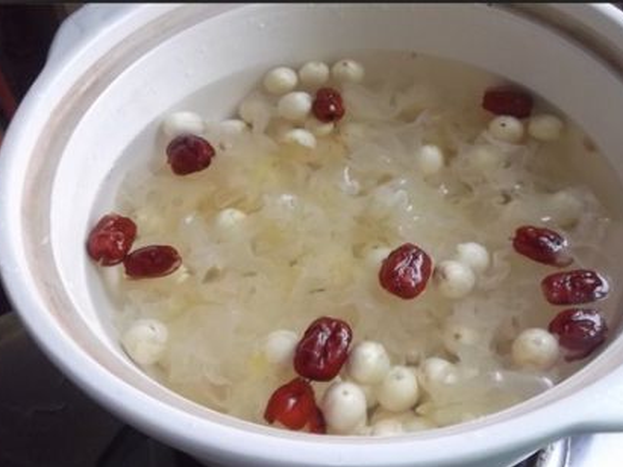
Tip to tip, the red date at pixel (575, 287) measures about 2.5 centimetres.
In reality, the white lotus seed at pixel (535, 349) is 1.7 centimetres wide.
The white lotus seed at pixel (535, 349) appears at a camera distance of 51.4 centimetres.
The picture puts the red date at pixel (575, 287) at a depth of 53.4 centimetres.
